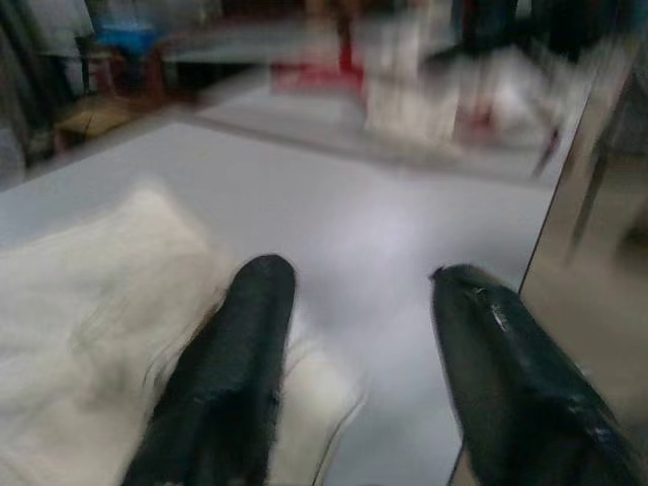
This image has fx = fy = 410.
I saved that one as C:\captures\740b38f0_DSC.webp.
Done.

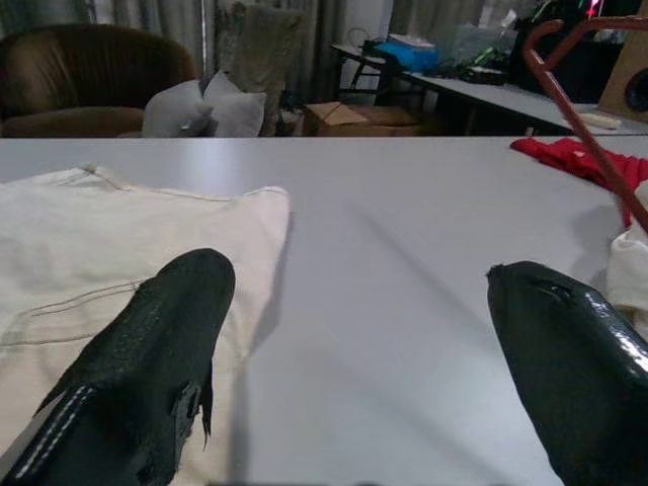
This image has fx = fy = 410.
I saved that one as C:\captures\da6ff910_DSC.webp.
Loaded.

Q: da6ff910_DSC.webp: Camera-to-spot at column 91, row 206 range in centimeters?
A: 36.4 centimetres.
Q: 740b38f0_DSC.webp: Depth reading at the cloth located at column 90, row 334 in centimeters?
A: 30.2 centimetres.
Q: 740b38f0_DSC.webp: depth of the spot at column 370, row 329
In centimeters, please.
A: 31.9 centimetres.
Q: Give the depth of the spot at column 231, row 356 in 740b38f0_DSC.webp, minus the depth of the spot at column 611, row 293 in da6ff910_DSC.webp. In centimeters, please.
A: -28.1 centimetres.
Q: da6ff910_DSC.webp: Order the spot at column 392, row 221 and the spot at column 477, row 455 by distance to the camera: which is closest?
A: The spot at column 477, row 455.
